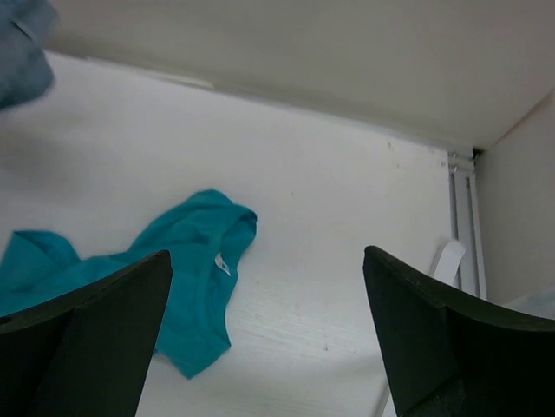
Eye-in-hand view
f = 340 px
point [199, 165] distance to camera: 0.542 m
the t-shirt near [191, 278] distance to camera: 0.418 m
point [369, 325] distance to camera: 0.458 m
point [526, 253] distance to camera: 0.493 m
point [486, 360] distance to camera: 0.060 m
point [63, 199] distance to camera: 0.486 m
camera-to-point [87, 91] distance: 0.584 m
